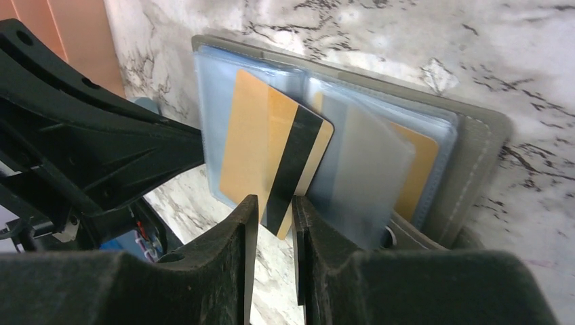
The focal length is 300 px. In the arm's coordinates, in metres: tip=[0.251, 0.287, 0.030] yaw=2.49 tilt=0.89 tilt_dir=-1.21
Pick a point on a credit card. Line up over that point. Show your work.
Credit card: at (258, 149)
Where the gripper would land: (285, 195)
Error right in the picture ≈ -0.019 m
Error up in the picture ≈ 0.021 m
Picture right, in the arm's axes = (cos(yaw), sin(yaw)) = (cos(2.49), sin(2.49)) = (-0.795, 0.606)
Picture up, in the arm's axes = (-sin(yaw), cos(yaw)) = (-0.606, -0.795)
Move = error right × picture right + error up × picture up = -0.019 × (-0.795, 0.606) + 0.021 × (-0.606, -0.795) = (0.002, -0.028) m
Goal = tip + move = (0.251, 0.287) + (0.002, -0.028) = (0.253, 0.259) m
Distance to move = √(0.002² + (-0.028)²) = 0.028 m
Lined up before moving (within 0.02 m)? 0.028 ≥ 0.02, so no
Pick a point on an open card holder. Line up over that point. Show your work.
Open card holder: at (474, 135)
Where the gripper would land: (285, 195)
Error right in the picture ≈ 0.074 m
Error up in the picture ≈ 0.050 m
Picture right, in the arm's axes = (cos(yaw), sin(yaw)) = (cos(2.49), sin(2.49)) = (-0.795, 0.606)
Picture up, in the arm's axes = (-sin(yaw), cos(yaw)) = (-0.606, -0.795)
Move = error right × picture right + error up × picture up = 0.074 × (-0.795, 0.606) + 0.050 × (-0.606, -0.795) = (-0.089, 0.005) m
Goal = tip + move = (0.251, 0.287) + (-0.089, 0.005) = (0.162, 0.292) m
Distance to move = √((-0.089)² + 0.005²) = 0.089 m
Lined up before moving (within 0.02 m)? 0.089 ≥ 0.02, so no
